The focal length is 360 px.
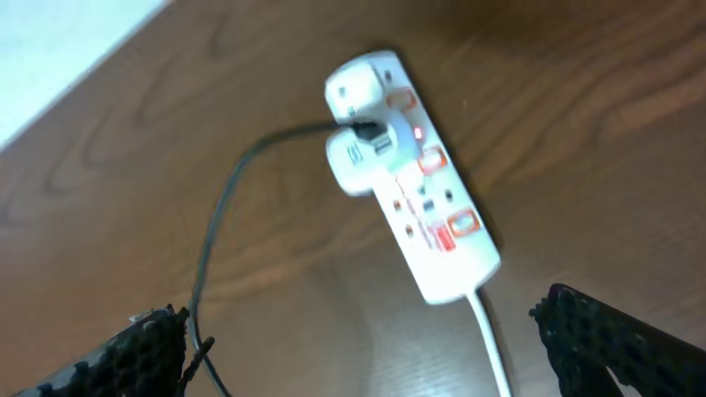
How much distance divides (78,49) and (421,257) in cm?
47.8

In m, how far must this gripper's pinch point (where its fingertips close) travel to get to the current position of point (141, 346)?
0.049

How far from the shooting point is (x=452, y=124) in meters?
0.300

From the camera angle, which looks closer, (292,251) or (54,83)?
(292,251)

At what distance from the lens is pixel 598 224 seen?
0.262 metres

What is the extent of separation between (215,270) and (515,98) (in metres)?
0.334

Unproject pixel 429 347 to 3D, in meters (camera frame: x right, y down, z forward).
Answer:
(0.068, 0.128, 0.302)

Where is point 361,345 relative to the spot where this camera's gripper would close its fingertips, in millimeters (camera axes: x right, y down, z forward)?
(11, 100, 229)

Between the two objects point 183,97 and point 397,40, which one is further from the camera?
point 183,97

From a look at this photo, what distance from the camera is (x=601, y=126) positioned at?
263 mm

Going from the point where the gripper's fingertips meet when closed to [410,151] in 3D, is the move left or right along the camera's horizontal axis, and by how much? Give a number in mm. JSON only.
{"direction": "right", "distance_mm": 44}

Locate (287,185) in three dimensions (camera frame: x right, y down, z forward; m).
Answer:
(-0.061, -0.011, 0.354)

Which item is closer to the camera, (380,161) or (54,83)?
(380,161)

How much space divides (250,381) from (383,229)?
0.213 m

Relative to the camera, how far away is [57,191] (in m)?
0.487

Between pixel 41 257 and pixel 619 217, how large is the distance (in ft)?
2.224

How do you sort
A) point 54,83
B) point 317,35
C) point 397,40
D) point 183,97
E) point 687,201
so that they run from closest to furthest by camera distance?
point 687,201 < point 397,40 < point 317,35 < point 183,97 < point 54,83

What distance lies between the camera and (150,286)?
42.0cm

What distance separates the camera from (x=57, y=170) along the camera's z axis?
488 mm

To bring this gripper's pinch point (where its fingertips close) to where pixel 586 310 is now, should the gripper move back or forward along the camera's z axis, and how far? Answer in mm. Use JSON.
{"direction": "back", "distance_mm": 21}

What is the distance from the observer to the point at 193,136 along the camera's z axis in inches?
15.74

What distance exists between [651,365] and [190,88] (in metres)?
0.440

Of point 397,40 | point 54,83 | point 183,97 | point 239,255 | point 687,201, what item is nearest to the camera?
point 687,201

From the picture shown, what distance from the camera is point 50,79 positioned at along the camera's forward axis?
0.462m

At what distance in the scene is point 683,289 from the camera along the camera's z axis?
243 millimetres

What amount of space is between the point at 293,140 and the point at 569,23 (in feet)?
0.820

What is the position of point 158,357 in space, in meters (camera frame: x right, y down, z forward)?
(-0.046, 0.039, 0.086)
